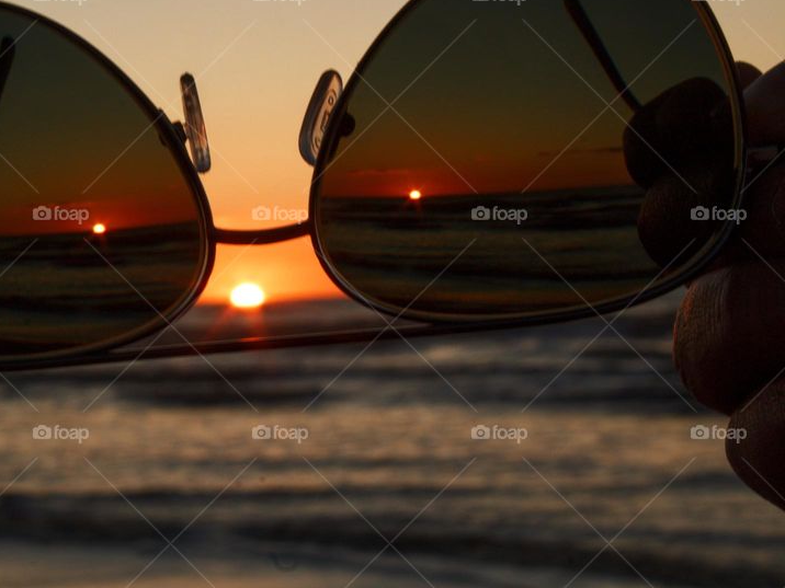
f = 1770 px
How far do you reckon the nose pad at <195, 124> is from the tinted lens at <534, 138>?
5.4 centimetres
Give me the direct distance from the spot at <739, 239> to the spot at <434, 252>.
4.2 centimetres
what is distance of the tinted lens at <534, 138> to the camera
22.6 centimetres
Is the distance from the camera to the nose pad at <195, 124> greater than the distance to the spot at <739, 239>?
yes
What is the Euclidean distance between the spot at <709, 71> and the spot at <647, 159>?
1.3 centimetres
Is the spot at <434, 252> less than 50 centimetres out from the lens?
yes
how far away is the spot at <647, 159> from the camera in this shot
21.3 centimetres
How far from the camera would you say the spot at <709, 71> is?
21.0 centimetres
